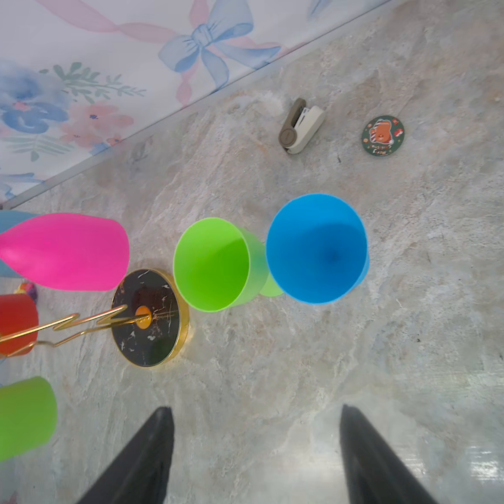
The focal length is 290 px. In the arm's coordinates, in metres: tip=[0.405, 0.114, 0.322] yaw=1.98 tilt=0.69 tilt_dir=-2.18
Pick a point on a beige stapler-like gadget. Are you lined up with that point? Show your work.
Beige stapler-like gadget: at (305, 119)
Spot straight below the gripper: (346, 323)
Gap right in the picture ≈ -0.041 m
Gap up in the picture ≈ 0.254 m
Picture right, in the arm's axes = (cos(yaw), sin(yaw)) = (cos(1.98), sin(1.98)) = (-0.398, 0.917)
Picture up, in the arm's axes = (-sin(yaw), cos(yaw)) = (-0.917, -0.398)
Move = gap right × picture right + gap up × picture up = -0.041 × (-0.398, 0.917) + 0.254 × (-0.917, -0.398) = (-0.217, -0.139) m
Target = tip + move = (0.405, 0.114) + (-0.217, -0.139) = (0.188, -0.025) m
Length of the move = √((-0.217)² + (-0.139)²) = 0.258 m
Lined up (within 0.02 m)? 0.258 ≥ 0.02, so no
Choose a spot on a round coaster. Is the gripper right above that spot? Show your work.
Round coaster: at (382, 135)
Spot straight below the gripper: (346, 323)
Gap right in the picture ≈ 0.053 m
Gap up in the picture ≈ 0.223 m
Picture right, in the arm's axes = (cos(yaw), sin(yaw)) = (cos(1.98), sin(1.98)) = (-0.398, 0.917)
Picture up, in the arm's axes = (-sin(yaw), cos(yaw)) = (-0.917, -0.398)
Move = gap right × picture right + gap up × picture up = 0.053 × (-0.398, 0.917) + 0.223 × (-0.917, -0.398) = (-0.226, -0.040) m
Target = tip + move = (0.405, 0.114) + (-0.226, -0.040) = (0.179, 0.074) m
Length of the move = √((-0.226)² + (-0.040)²) = 0.230 m
Lined up (within 0.02 m)? 0.230 ≥ 0.02, so no
